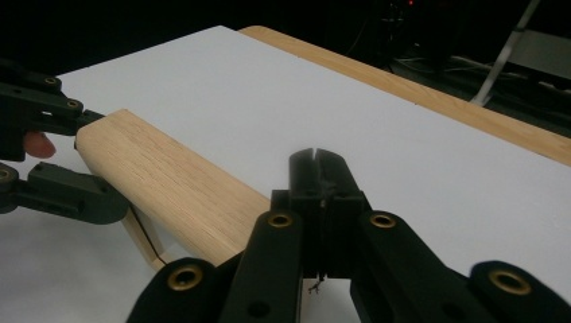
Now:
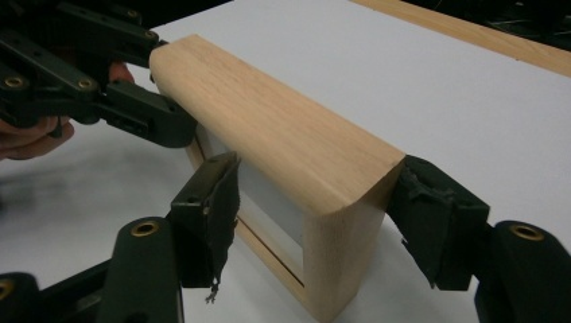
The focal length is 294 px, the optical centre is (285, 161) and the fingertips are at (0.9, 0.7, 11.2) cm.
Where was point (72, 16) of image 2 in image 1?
out of view
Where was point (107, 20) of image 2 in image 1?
[21, 92]
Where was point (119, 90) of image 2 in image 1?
[43, 177]
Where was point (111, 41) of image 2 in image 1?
[25, 112]
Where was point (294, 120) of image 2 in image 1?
[225, 204]
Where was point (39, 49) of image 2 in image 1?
out of view
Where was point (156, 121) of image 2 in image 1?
[87, 203]
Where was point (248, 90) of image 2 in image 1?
[181, 174]
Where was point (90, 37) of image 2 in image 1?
[6, 107]
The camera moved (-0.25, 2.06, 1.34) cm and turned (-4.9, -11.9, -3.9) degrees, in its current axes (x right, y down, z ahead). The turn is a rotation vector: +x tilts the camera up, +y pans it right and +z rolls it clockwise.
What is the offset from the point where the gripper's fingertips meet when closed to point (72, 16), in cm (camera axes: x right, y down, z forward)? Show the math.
In image 1: out of view, so can't triangulate
Depth by eye ≈ 15.0 cm
Right of the camera ≈ -11.0 cm
Down from the camera ≈ -7.5 cm
From the fingertips = (right, down, depth) - fingertips = (-11.0, -7.5, 15.0) - (0.9, 0.7, 11.2) = (-11.9, -8.2, 3.8) cm
Between the fingers? no
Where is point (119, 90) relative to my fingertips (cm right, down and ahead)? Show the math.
In image 1: (43, 177)
Lens distortion: small
With the camera's turn undone = (43, 177) rotated by (4.9, 11.9, 3.9) degrees = (132, 139)
Shift in y = 139 - 90 = 49 px
Pixels from centre = 139 - 161 = -22 px
Depth = (focal length * move down - pixels from centre * move ahead) / shift = (294 * 2.06 - (-22) * 1.34) / 49 = (605.64 - (-29.48)) / 49 = 635.12 / 49 = 13.0 cm
Right of the camera = (x - centre x) * depth / focal length = (119 - 285) * 13.0 / 294 = -7.3 cm
Down from the camera = (y - centre y) * depth / focal length = (90 - 161) * 13.0 / 294 = -3.1 cm
From the fingertips = (right, down, depth) - fingertips = (-7.3, -3.1, 13.0) - (0.9, 0.7, 11.2) = (-8.2, -3.8, 1.8) cm
Between the fingers? no
